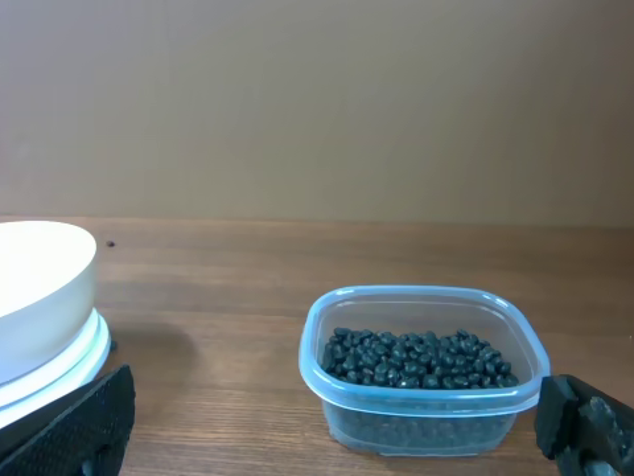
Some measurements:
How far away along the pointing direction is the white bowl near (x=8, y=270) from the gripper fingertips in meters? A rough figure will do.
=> ~0.26 metres
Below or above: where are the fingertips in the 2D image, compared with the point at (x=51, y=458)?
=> above
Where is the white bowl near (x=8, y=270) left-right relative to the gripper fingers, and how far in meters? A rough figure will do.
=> left by 0.30 metres
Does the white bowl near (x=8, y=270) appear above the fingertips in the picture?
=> yes
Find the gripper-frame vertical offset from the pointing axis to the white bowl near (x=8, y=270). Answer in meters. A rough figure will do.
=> down by 0.11 metres
